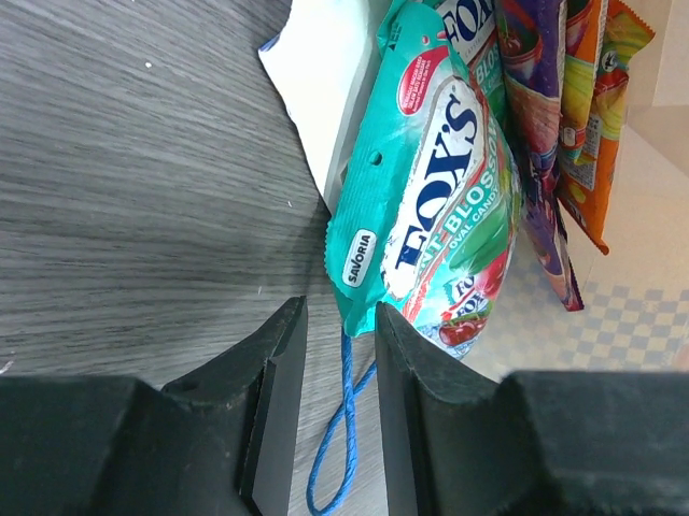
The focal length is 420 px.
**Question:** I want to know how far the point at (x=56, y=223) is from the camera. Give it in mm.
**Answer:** Approximately 104 millimetres.

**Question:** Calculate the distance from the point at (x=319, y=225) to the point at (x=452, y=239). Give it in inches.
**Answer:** 2.4 inches

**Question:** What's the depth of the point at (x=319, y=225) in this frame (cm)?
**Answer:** That's 18.3 centimetres.

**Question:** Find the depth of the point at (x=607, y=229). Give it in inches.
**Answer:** I'd say 14.7 inches.

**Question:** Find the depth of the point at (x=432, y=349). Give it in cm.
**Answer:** 9.7 centimetres, roughly.

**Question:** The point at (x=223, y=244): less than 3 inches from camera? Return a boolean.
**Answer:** False

